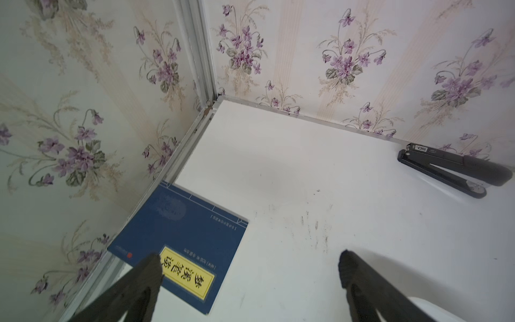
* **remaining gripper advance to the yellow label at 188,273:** 10 cm
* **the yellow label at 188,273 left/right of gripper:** Left
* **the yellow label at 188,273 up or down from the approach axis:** Down
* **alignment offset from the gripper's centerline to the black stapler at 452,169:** Right by 37 cm, down by 8 cm
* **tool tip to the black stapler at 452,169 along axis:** 23 cm
